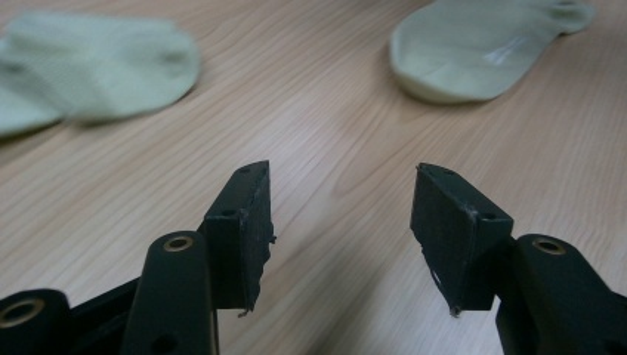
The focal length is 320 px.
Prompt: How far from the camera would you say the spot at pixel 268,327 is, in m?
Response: 0.108

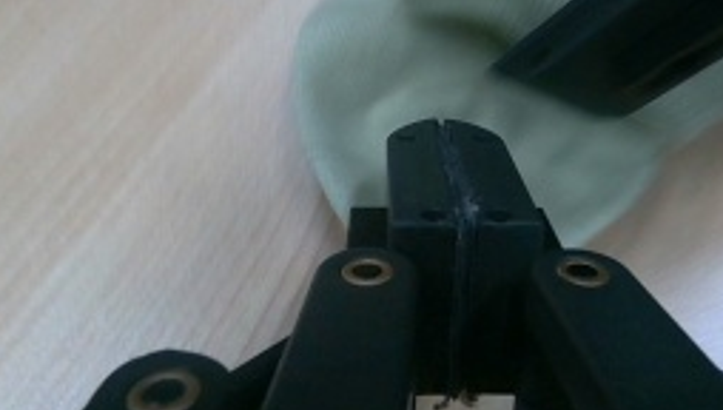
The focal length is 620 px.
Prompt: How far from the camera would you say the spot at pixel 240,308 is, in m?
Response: 0.119

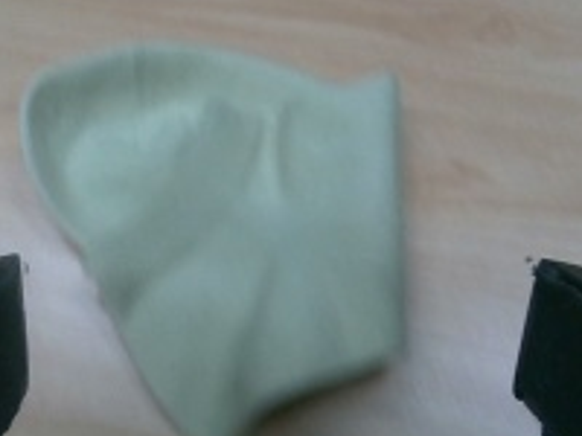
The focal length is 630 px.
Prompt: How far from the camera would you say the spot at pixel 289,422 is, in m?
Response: 0.148

